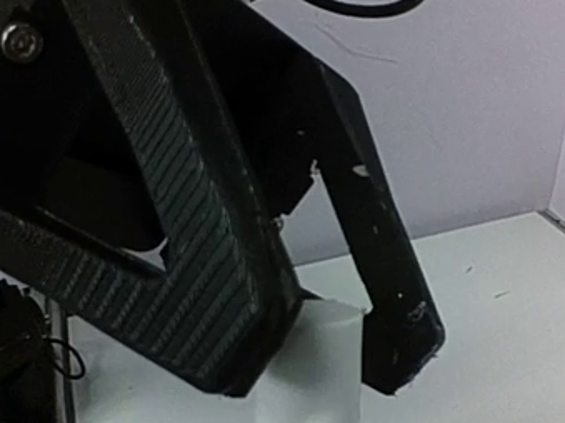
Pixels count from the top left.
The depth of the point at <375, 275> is 0.105 meters.
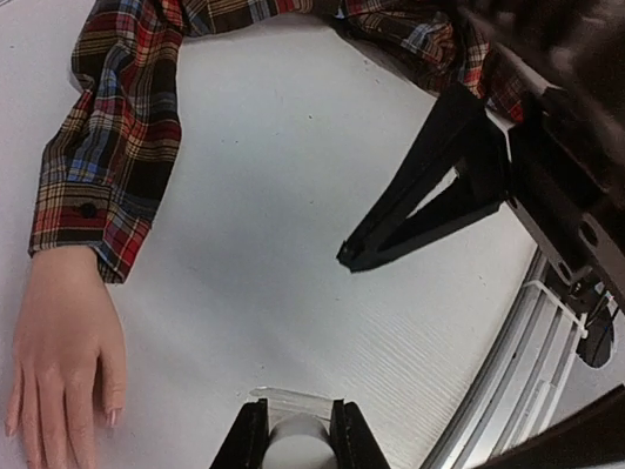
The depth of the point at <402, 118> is 0.434 meters.
